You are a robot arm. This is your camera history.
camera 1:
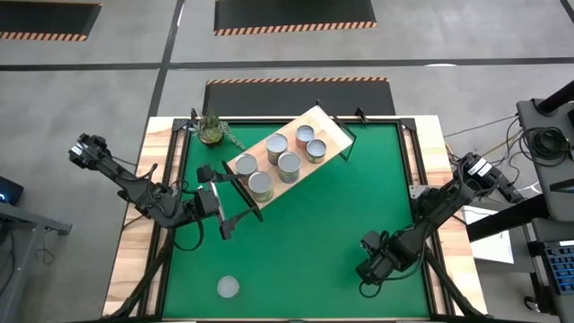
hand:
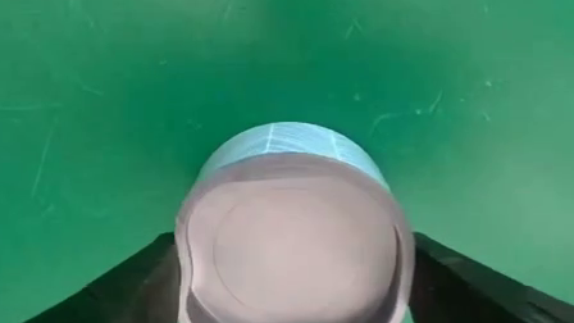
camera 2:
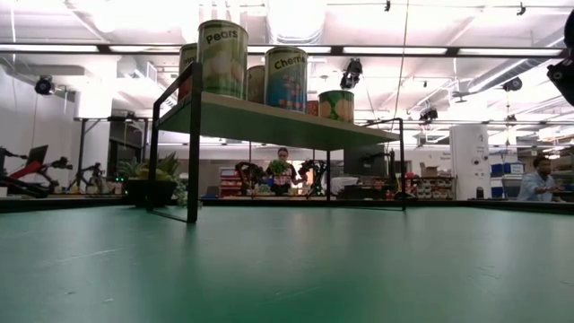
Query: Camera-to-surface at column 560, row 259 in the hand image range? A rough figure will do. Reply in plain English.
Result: Measured from the camera, the surface at column 560, row 259 in the hand image is 6 inches away.
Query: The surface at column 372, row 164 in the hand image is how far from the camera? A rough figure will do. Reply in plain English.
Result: The camera is separated from the surface at column 372, row 164 in the hand image by 5 inches.
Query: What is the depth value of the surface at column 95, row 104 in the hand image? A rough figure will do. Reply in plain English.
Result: As far as I can tell, the surface at column 95, row 104 in the hand image is 5 inches from the camera.
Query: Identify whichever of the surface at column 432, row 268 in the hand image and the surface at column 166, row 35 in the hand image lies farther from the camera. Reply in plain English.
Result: For the surface at column 432, row 268 in the hand image versus the surface at column 166, row 35 in the hand image, the deeper object is the surface at column 166, row 35 in the hand image.
